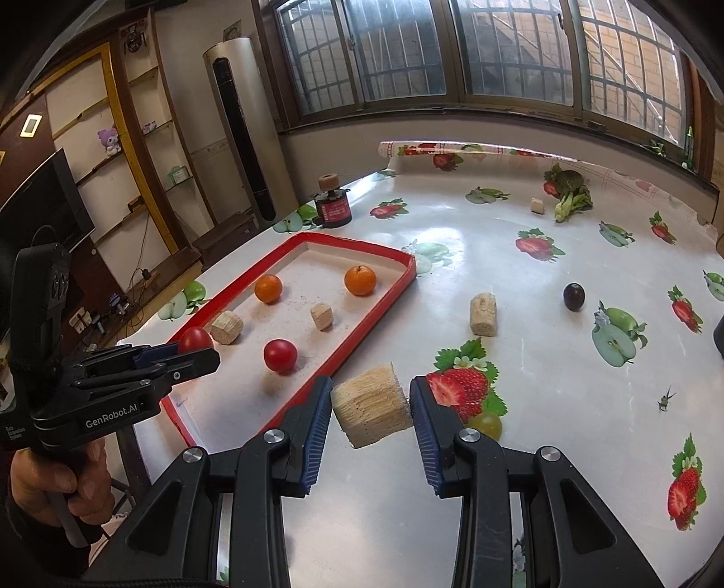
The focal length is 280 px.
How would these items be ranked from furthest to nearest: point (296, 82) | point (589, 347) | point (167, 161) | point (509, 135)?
point (296, 82)
point (167, 161)
point (509, 135)
point (589, 347)

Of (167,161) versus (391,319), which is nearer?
(391,319)

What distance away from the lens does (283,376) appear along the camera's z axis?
0.26m

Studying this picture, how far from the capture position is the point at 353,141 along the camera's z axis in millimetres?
1523

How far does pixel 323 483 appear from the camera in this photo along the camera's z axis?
0.18 metres

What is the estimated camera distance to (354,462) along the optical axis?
187 mm

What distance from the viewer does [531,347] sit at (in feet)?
0.74

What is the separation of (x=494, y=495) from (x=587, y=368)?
0.22 m

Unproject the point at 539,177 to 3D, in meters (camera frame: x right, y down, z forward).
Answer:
(0.364, -0.287, 0.464)

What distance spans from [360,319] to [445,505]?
0.20 metres

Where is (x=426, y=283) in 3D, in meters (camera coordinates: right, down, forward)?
(0.066, -0.032, 0.316)

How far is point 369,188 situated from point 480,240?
32.1 centimetres

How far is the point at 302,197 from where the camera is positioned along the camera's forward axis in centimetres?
216.4

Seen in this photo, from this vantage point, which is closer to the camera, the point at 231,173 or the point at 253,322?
the point at 253,322

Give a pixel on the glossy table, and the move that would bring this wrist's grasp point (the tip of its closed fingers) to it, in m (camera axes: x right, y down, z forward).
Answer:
(521, 281), offset (0.176, -0.072, 0.162)

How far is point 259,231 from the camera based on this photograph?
128.4 centimetres

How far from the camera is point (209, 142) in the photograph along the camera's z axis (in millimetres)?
1595

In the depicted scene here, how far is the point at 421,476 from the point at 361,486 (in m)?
0.04
